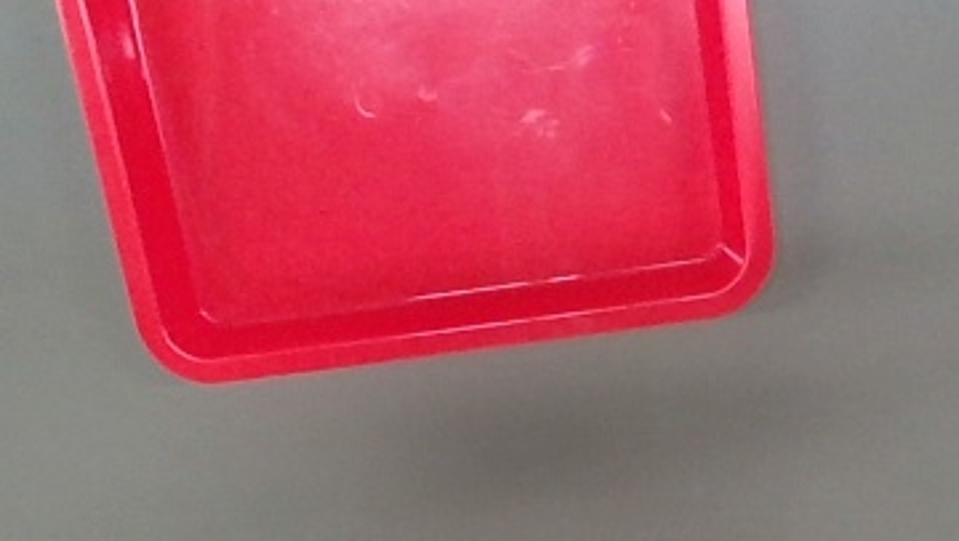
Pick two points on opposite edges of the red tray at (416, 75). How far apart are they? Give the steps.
Real size ≈ 32.3 cm
Edges: (89, 128), (748, 34)
Apparent size = √((748 − 89)² + (128 − 34)²) = 666 px
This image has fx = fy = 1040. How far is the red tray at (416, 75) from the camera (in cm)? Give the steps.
Distance = focal length × real size / apparent size = 1040 × 32.3 / 666 = 50.4 cm
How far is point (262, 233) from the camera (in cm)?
54.3
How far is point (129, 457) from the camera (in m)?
0.575
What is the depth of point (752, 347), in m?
0.562
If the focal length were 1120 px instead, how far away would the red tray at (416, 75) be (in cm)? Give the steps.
Distance = focal length × real size / apparent size = 1120 × 32.3 / 666 = 54.3 cm
